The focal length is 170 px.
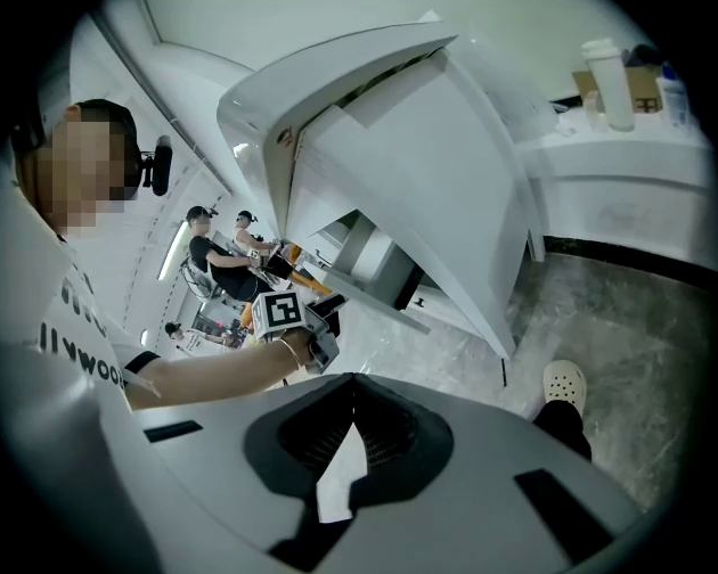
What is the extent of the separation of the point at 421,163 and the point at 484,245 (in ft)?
0.656

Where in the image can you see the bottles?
(617, 81)

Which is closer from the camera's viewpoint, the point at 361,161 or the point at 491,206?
the point at 361,161

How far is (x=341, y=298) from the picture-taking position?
0.327 meters

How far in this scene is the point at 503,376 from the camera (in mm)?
427

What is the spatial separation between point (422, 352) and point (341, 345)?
695 mm

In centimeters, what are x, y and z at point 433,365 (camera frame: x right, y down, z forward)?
(31.3, 32.7, 65.1)

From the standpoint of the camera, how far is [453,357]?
60.5 cm

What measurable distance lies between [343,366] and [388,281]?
3.385ft

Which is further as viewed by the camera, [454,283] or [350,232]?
[350,232]

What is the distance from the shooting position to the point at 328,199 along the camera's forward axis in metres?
0.211

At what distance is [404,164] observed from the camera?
0.156m

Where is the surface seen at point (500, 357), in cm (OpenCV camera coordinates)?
(48.4, 23.9, 46.4)

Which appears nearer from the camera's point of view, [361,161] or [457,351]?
[361,161]

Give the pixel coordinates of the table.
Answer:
(611, 166)

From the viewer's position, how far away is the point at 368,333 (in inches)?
43.01

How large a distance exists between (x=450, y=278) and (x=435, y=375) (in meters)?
0.575

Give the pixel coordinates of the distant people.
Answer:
(229, 255)

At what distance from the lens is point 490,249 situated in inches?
11.19

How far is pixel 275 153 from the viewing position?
0.111 meters
